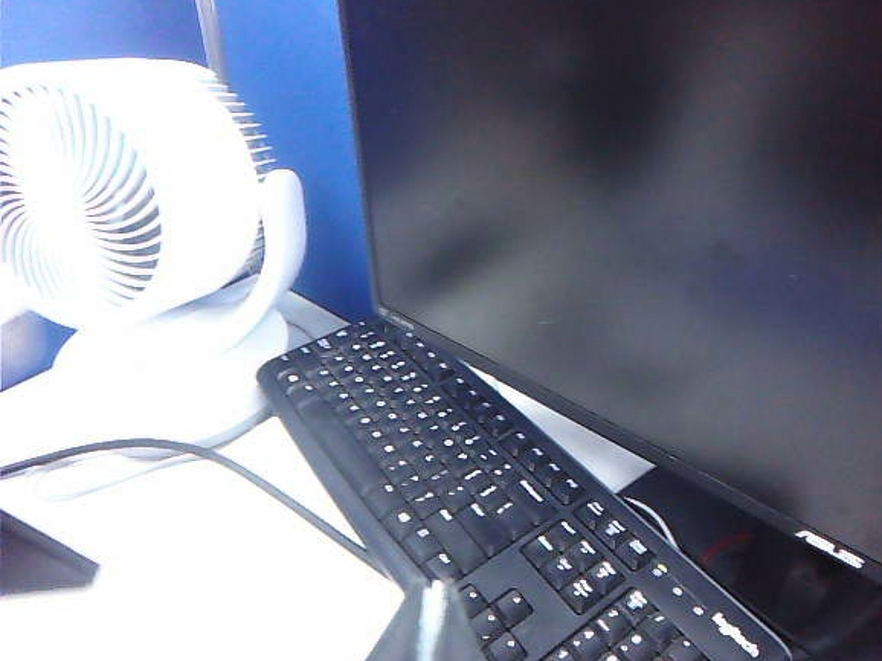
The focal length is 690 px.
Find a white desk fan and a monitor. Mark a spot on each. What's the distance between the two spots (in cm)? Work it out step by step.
White desk fan: at (144, 200), depth ~ 49.2 cm
Monitor: at (669, 190), depth ~ 29.3 cm
Difference in the image plane ~ 32.3 cm
Depth difference = 49.2 - 29.3 = 19.9 cm
Distance = sqrt(difference in the image plane**2 + depth difference**2) = sqrt(32.3**2 + 19.9**2) = 37.9 cm
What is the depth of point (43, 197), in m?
0.512
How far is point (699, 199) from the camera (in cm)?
28.6
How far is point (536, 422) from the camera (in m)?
0.580
